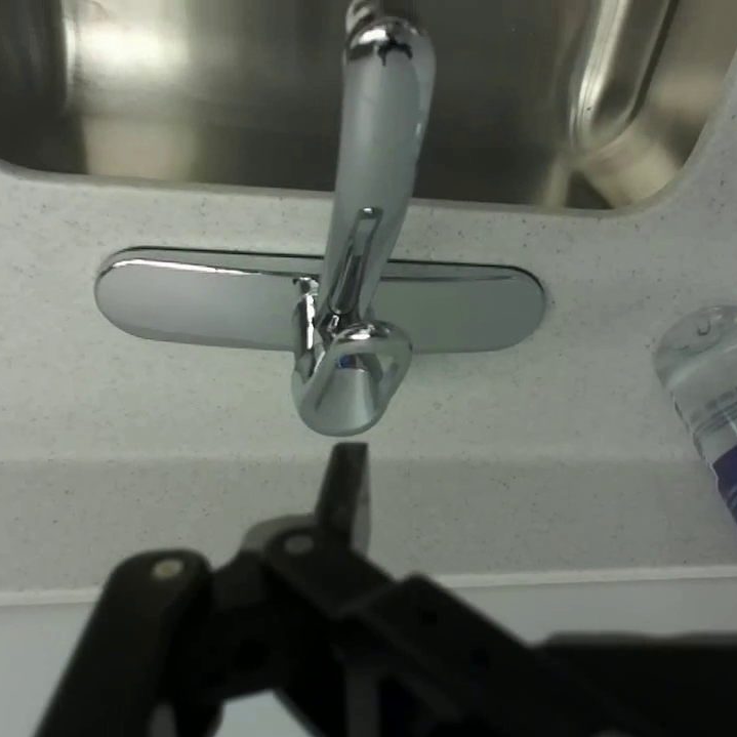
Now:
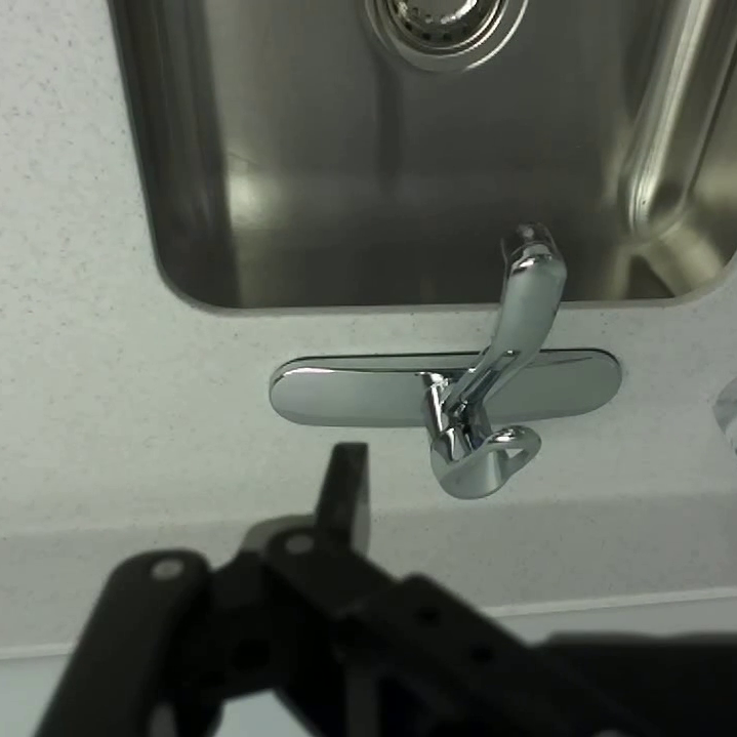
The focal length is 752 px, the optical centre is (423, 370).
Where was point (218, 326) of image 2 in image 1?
[19, 192]
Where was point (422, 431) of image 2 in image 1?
[293, 354]
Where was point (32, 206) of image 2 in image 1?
out of view
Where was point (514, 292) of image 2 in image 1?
[358, 93]
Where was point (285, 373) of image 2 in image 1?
[114, 265]
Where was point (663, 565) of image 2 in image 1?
[583, 538]
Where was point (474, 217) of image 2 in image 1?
hidden
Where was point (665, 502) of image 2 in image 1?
[592, 468]
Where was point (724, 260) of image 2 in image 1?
[677, 166]
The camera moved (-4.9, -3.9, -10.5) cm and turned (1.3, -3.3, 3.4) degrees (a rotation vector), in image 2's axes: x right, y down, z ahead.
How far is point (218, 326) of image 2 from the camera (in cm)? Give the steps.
Same point in image 1: (19, 192)
Lens distortion: small
Corrected for the turn = (19, 192) rotated by (-1.3, 3.3, -3.4) degrees = (66, 237)
Parallax in x = 66 − 218 = -152 px
Pixels from centre = 66 − 423 = -357 px
Depth = (focal length × move right − pixels from centre × move ahead) / parallax = (752 × (-4.9) − (-357) × (-10.5)) / (-152) = (-3684.8 − 3748.5) / (-152) = -7433.3 / (-152) = 48.9 cm
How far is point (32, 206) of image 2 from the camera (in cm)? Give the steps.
Same point in image 1: out of view, so can't triangulate
Estimated depth ≈ 41.6 cm
